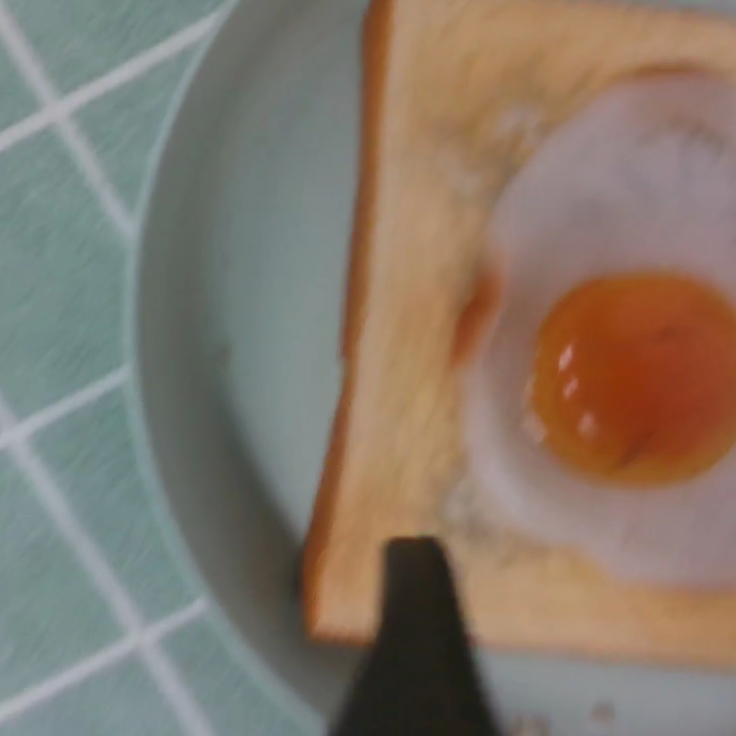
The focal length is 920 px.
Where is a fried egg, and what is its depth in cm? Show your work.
Position in the image: (669, 371)
Opposite edges: (636, 580), (715, 77)
Size in the image = sqrt((715 - 636)**2 + (580 - 77)**2) = 509 px
True size ~ 8.8 cm
Depth = focal length * true size / size in the image = 920 * 8.8 / 509 = 15.9 cm
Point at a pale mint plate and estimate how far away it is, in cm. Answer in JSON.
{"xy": [237, 292], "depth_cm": 18.5}
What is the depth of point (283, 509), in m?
0.186
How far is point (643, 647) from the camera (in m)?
0.167
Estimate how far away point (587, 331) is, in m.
0.157
